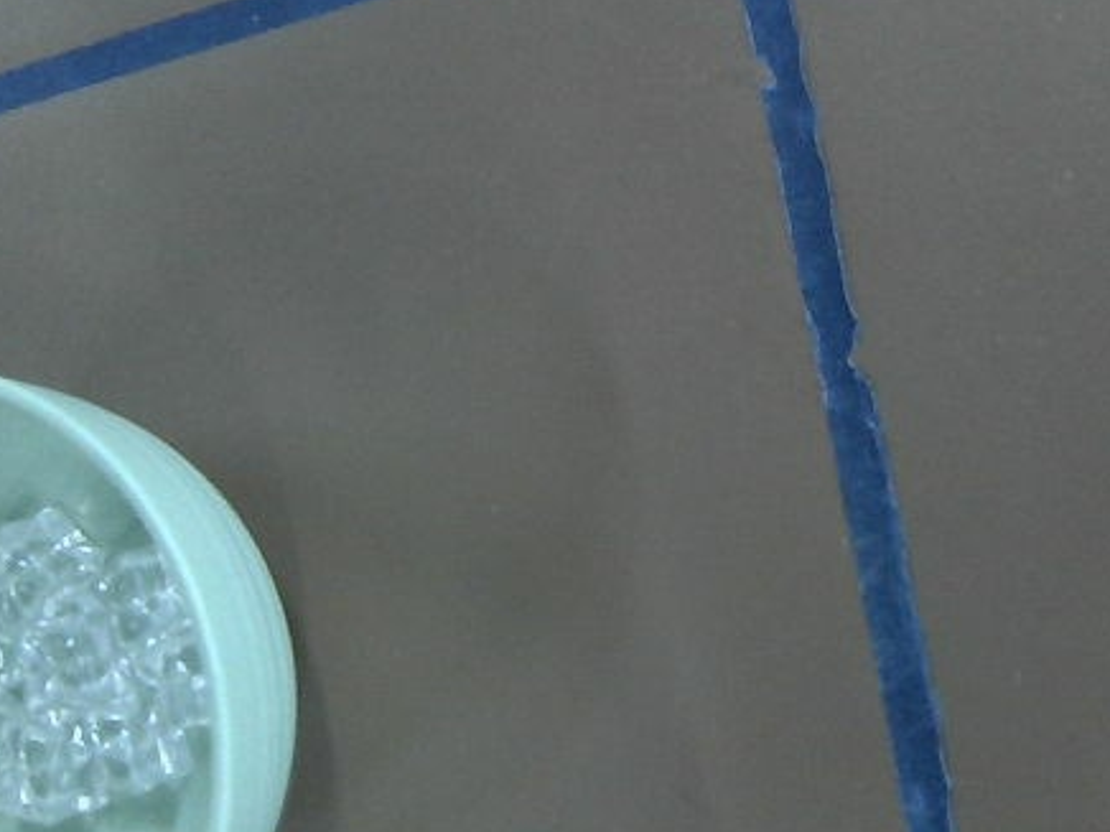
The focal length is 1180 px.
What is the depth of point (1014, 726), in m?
0.217
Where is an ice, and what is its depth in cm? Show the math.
Pixel: (67, 708)
Edges: (14, 814), (120, 553)
Apparent span = √((120 − 14)² + (814 − 553)²) = 282 px
Actual span ≈ 6.1 cm
Distance = focal length × actual span / apparent span = 1180 × 6.1 / 282 = 25.5 cm
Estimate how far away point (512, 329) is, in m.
0.248
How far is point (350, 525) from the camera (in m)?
0.255
